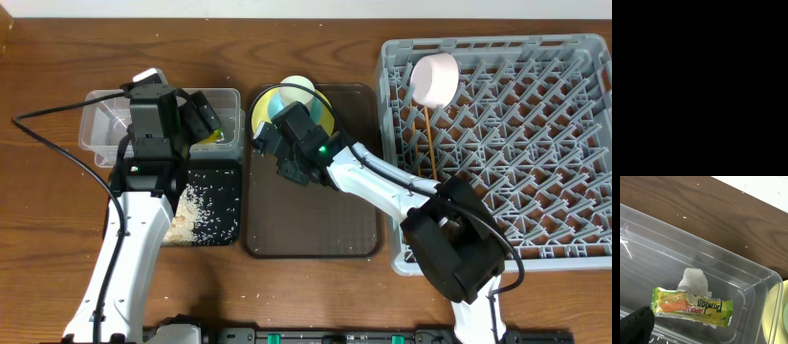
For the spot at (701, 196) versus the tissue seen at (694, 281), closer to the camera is the tissue seen at (694, 281).
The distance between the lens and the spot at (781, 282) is 21.0 centimeters.
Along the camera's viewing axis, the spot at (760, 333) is 20.8 centimeters out.
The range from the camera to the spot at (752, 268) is 23.6 centimeters.
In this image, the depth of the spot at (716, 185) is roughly 42.7 centimeters.
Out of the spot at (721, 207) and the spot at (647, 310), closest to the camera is the spot at (647, 310).
